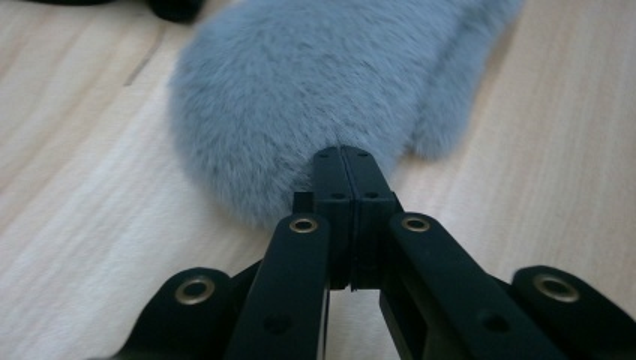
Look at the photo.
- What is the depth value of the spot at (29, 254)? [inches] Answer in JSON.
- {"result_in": 4}
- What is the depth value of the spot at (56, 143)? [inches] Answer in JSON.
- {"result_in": 5}
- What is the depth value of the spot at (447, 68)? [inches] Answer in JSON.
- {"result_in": 5}
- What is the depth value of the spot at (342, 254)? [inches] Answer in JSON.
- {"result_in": 3}
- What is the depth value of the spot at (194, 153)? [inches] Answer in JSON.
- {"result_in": 4}
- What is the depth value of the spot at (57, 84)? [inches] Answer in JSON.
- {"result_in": 5}
